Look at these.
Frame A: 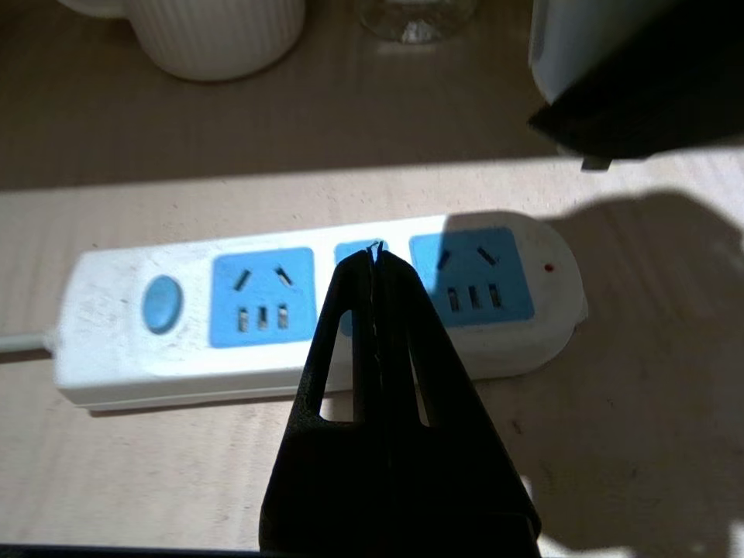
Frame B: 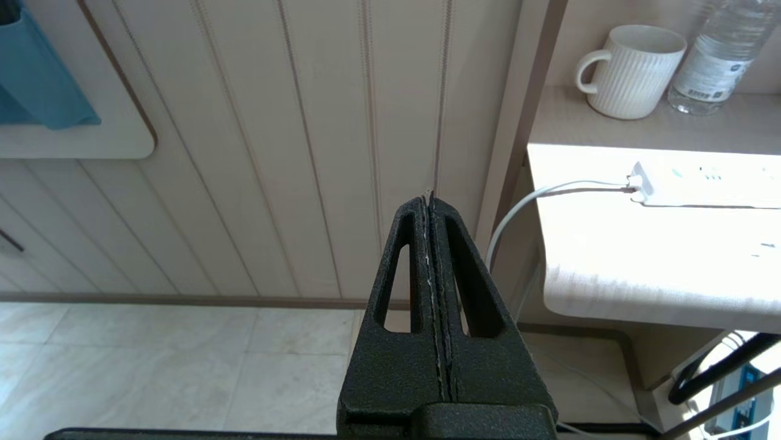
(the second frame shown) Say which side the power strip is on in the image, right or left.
Right.
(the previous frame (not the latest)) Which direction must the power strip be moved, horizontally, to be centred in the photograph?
Right.
